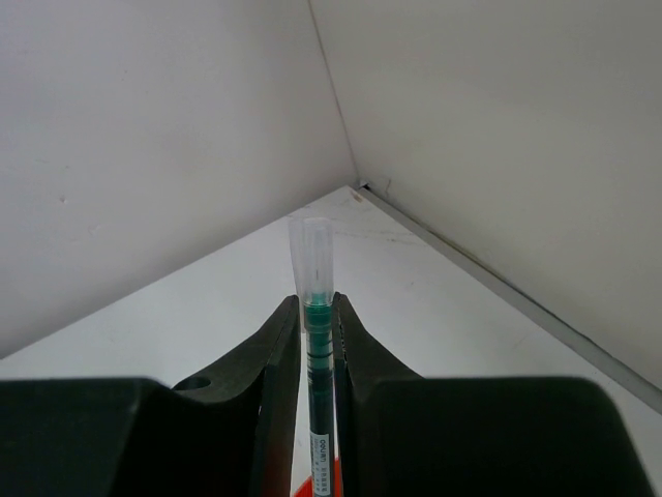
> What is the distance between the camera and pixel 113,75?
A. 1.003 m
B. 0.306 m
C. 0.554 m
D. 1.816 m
C. 0.554 m
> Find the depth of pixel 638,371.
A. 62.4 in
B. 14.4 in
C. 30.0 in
B. 14.4 in
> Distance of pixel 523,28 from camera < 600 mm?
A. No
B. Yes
B. Yes
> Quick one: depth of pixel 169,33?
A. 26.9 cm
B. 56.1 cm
B. 56.1 cm
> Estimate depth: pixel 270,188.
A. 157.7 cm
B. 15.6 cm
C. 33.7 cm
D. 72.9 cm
D. 72.9 cm
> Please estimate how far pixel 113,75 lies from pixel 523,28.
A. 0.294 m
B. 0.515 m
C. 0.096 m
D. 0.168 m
B. 0.515 m
